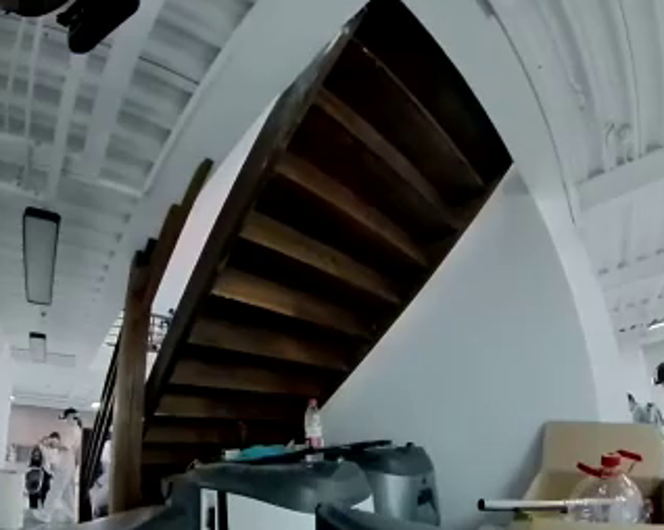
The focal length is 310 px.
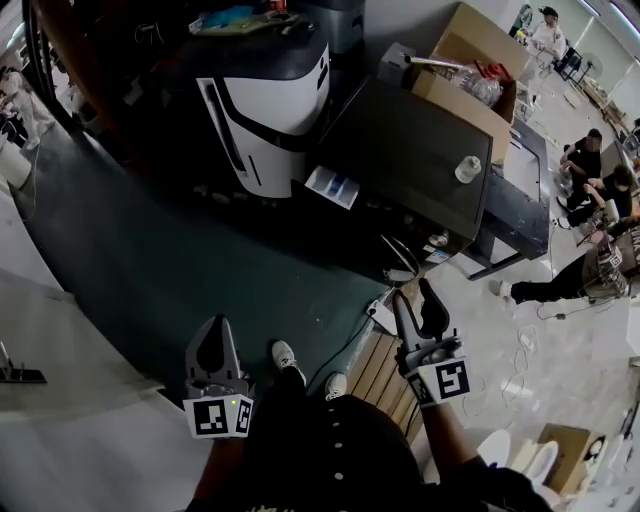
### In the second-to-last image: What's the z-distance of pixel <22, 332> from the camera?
Roughly 2.69 m

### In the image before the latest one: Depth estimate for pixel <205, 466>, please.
Roughly 0.82 m

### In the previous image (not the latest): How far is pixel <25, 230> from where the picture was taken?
Roughly 1.25 m

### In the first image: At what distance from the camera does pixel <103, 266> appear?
Roughly 2.15 m

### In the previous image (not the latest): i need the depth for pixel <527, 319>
Roughly 1.58 m

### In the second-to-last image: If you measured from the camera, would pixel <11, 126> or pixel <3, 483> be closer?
Pixel <11, 126>

